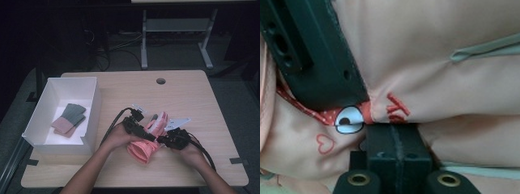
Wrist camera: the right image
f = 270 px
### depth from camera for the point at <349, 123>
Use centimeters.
9.1 cm

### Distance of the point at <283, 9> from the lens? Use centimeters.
8.1 cm

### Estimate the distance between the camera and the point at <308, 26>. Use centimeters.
8.4 cm

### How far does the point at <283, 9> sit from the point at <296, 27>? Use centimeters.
0.6 cm

